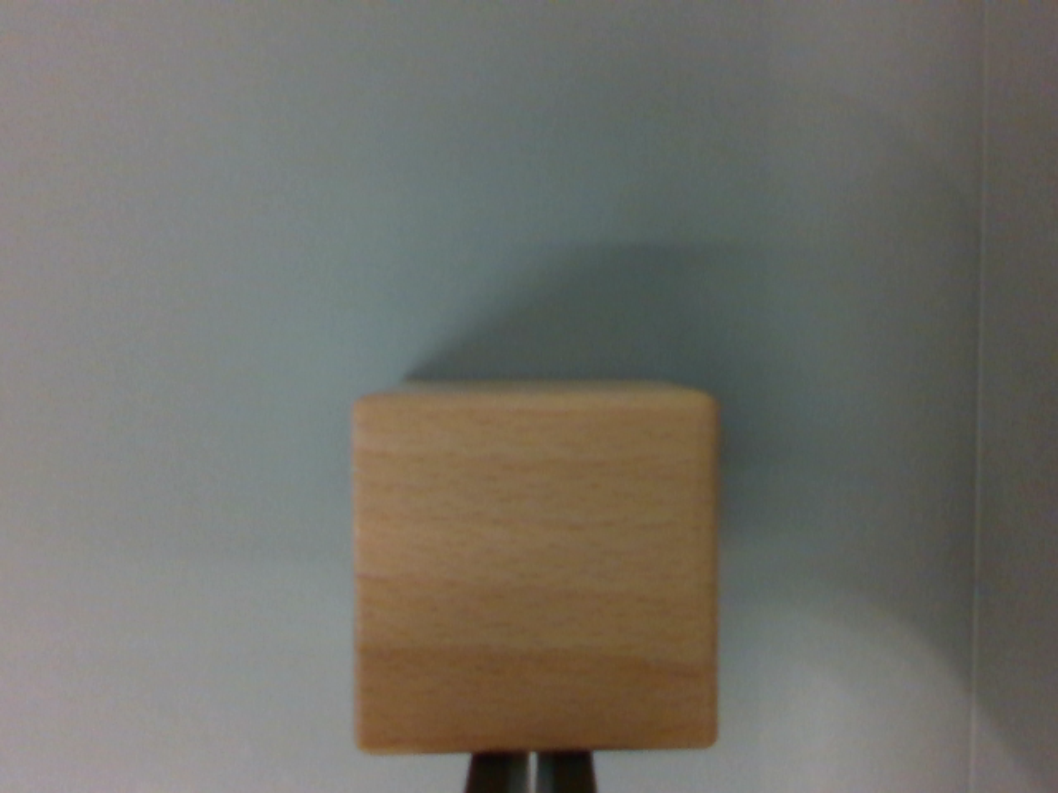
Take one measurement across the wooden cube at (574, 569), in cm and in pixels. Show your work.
True size ≈ 4.1 cm
Endpoints: (356, 569), (718, 569)
Size in pixels = 718 - 356 = 362 px
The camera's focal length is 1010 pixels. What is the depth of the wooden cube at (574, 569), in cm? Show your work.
Depth = focal length * true size / size in pixels = 1010 * 4.1 / 362 = 11.4 cm
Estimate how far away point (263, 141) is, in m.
0.155
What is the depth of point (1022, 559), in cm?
16.3
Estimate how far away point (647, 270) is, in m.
0.158
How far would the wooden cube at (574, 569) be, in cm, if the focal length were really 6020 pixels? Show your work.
Depth = focal length * true size / size in pixels = 6020 * 4.1 / 362 = 68.2 cm
